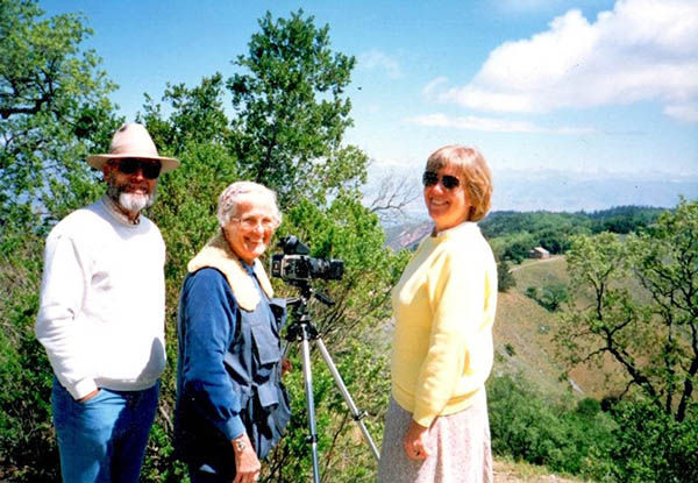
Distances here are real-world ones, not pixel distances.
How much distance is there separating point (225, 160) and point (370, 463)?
9.60 feet

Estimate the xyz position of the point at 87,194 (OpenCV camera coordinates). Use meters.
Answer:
(-2.12, -0.38, 3.95)

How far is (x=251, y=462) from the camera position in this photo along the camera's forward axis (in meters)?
1.55

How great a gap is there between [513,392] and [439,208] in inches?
1048

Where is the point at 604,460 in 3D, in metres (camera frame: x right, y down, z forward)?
(7.23, 6.19, 13.75)

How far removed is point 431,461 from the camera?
1.60 metres

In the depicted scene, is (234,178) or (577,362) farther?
(577,362)

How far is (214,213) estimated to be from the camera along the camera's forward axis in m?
3.88

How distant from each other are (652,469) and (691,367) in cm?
366

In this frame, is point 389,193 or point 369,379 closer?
point 369,379

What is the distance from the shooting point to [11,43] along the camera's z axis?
1205 cm

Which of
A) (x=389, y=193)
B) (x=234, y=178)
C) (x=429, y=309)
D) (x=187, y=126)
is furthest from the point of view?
(x=389, y=193)

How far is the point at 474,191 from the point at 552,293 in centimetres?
5900

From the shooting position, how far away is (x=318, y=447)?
8.43ft

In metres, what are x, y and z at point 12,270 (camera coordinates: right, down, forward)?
(-3.30, 0.29, 4.77)

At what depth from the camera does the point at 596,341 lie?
15617mm

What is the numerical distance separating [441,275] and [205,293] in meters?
0.75

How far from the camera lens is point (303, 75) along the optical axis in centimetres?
1177

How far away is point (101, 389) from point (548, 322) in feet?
179

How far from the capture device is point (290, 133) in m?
11.3

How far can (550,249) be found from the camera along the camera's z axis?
78.3 m

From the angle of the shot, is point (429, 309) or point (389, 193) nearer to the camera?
point (429, 309)

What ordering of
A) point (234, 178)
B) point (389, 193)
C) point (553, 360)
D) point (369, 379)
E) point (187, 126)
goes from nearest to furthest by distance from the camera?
point (369, 379) < point (234, 178) < point (187, 126) < point (389, 193) < point (553, 360)
